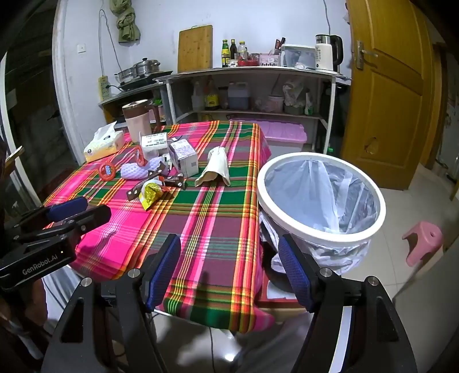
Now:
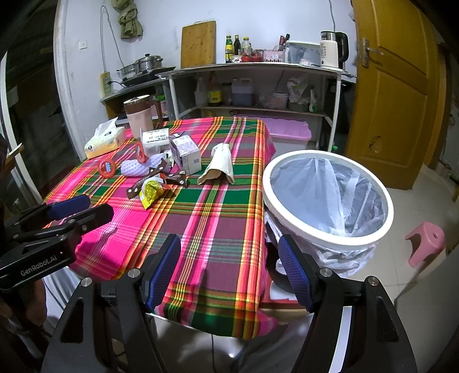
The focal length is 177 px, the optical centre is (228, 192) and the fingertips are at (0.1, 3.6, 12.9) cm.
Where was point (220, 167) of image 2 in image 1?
[217, 169]
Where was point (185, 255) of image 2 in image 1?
[184, 252]
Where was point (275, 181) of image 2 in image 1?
[270, 183]
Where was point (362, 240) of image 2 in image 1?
[353, 237]
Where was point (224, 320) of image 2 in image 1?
[221, 313]
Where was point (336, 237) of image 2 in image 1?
[329, 234]
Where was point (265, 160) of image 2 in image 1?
[260, 163]
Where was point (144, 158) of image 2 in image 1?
[143, 161]
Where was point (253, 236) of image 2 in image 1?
[248, 234]
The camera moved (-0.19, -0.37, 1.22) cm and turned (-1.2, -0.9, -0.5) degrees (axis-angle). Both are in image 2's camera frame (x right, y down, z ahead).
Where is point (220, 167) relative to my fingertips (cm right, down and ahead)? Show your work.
Same point in image 1: (217, 169)
Lens distortion: small
Corrected for the turn = (217, 169) rotated by (1.2, 0.9, 0.5) degrees = (220, 165)
Shift in y = 165 − 167 = -2 px, too small to triangulate
Depth ≈ 26.5 cm
Right of the camera ≈ -1.1 cm
Down from the camera ≈ -3.9 cm
Offset = (right, down, depth) − fingertips = (-1.1, -3.9, 26.5) − (0.1, 3.6, 12.9) = (-1.2, -7.5, 13.6) cm
Would the fingertips close on that exact spot? no
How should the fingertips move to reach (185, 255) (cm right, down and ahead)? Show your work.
Same point in image 1: (184, 252)
Lens distortion: small
Corrected for the turn = (184, 252) rotated by (1.2, 0.9, 0.5) degrees = (187, 247)
Shift in y = 247 − 255 = -8 px, too small to triangulate
Depth ≈ 18.8 cm
Right of the camera ≈ -4.8 cm
Down from the camera ≈ 7.1 cm
Offset = (right, down, depth) − fingertips = (-4.8, 7.1, 18.8) − (0.1, 3.6, 12.9) = (-4.9, 3.5, 5.9) cm
Would the fingertips close on that exact spot? no
